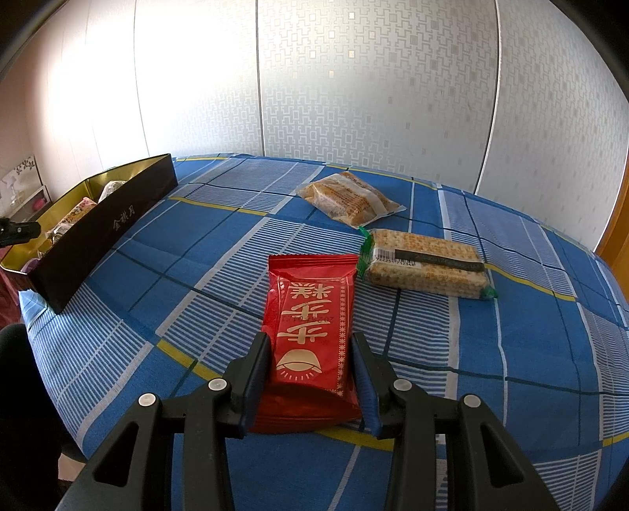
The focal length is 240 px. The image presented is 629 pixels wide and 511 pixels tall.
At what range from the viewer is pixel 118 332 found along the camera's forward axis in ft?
0.417

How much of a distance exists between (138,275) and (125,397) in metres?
0.111

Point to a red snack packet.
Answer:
(311, 314)

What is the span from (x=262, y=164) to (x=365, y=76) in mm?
217

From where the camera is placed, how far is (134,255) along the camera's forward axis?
189 mm

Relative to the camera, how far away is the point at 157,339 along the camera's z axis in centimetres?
12.7

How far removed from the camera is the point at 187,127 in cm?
41.9

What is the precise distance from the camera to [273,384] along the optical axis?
3.73 inches

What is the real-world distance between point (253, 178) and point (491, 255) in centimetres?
30.2

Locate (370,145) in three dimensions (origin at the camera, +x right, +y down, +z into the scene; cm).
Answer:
(9.8, -20.8, 34.2)

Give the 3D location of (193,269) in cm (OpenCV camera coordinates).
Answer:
(-9.1, -0.4, 17.3)

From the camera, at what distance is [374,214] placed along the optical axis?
21.0cm

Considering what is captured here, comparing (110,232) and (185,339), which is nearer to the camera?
(185,339)

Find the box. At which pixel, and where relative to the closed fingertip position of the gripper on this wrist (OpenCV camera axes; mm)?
(106, 232), offset (-222, -83, 61)

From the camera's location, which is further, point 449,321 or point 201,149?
point 201,149

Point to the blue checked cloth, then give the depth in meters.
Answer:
[177,314], 0.141 meters

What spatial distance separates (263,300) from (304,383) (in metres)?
0.070

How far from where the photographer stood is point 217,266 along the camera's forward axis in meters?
0.176

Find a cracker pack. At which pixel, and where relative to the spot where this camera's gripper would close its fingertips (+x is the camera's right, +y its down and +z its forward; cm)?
(427,261), offset (7.9, -4.5, 2.2)

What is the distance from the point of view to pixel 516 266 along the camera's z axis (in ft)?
0.560

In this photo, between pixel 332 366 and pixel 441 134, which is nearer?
pixel 332 366
